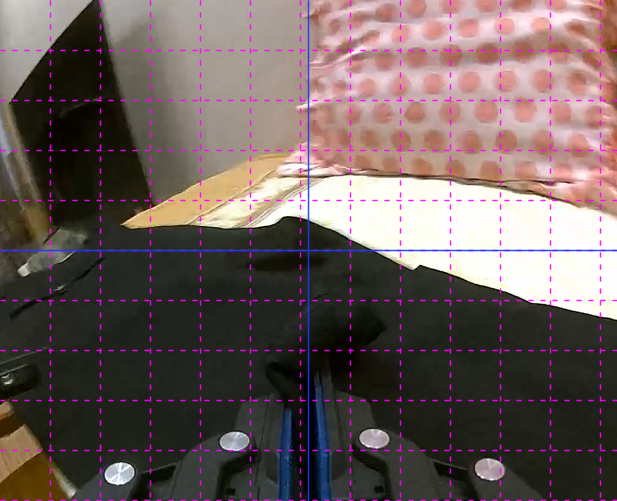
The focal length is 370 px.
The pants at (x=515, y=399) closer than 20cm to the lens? yes
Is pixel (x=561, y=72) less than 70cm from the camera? yes
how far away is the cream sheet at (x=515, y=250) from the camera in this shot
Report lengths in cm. 27.6cm
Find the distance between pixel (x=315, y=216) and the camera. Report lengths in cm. 40.7cm
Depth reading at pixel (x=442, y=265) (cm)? 27.8cm
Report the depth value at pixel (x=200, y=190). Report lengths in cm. 59.6cm
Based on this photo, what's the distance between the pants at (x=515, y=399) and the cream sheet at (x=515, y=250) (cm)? 16.3cm
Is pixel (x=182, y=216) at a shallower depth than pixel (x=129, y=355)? no
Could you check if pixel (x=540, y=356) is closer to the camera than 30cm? yes
